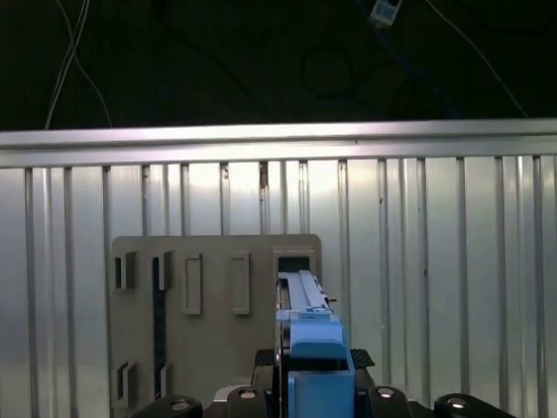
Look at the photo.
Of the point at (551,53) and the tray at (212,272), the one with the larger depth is the point at (551,53).
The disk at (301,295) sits one hundred ninety-one millimetres from the camera.
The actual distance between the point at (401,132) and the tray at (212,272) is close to two hundred thirty-five millimetres.
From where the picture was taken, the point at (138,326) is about three hundred eighty-nine millimetres away.
